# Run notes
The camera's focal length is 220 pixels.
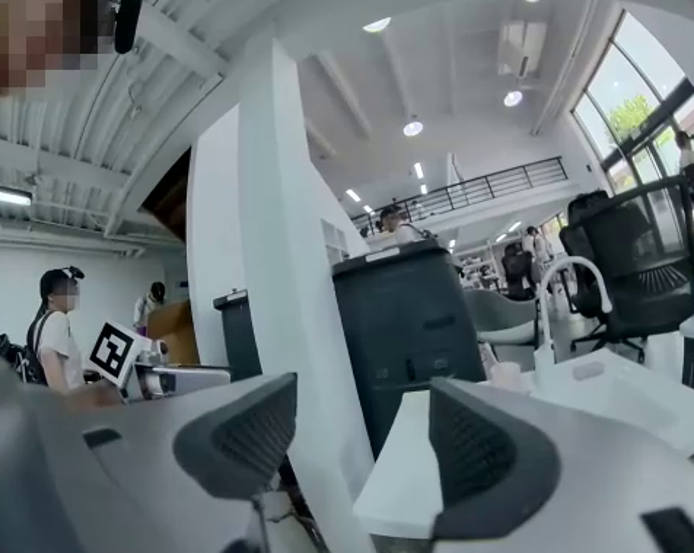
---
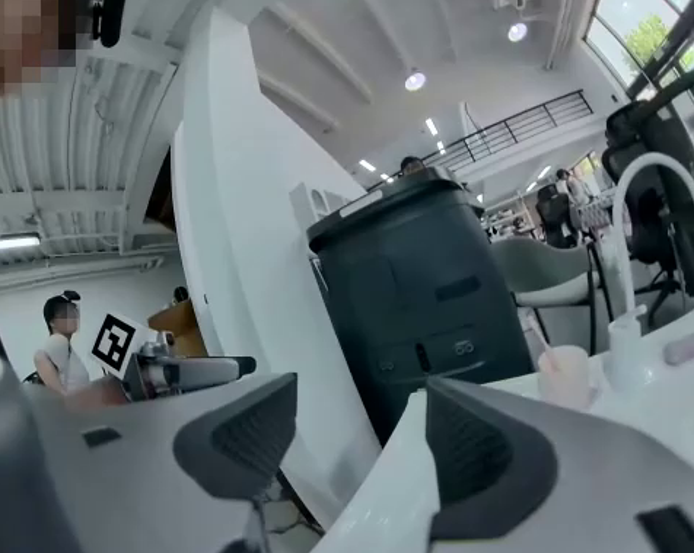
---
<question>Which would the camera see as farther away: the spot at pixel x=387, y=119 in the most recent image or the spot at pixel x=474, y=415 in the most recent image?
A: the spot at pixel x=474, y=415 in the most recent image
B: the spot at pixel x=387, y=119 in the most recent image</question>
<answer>B</answer>
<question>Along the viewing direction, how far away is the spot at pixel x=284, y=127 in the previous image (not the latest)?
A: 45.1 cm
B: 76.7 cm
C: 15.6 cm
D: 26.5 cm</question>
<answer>B</answer>
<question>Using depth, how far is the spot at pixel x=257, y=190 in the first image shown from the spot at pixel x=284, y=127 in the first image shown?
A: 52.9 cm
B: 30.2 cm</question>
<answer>B</answer>
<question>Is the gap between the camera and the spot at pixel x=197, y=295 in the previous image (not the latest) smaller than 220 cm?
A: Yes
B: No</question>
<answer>A</answer>
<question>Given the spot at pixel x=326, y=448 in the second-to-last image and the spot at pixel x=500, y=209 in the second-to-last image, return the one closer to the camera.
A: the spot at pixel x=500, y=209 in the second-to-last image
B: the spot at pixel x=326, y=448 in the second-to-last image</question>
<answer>B</answer>
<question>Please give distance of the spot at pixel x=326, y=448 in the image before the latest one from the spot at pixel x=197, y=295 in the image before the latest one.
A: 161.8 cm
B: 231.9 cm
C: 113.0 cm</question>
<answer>C</answer>
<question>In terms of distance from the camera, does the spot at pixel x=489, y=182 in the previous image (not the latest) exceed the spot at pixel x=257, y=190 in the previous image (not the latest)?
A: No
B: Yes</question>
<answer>B</answer>
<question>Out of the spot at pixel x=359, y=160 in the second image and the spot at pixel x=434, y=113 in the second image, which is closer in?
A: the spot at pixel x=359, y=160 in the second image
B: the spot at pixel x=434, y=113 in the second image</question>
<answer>B</answer>
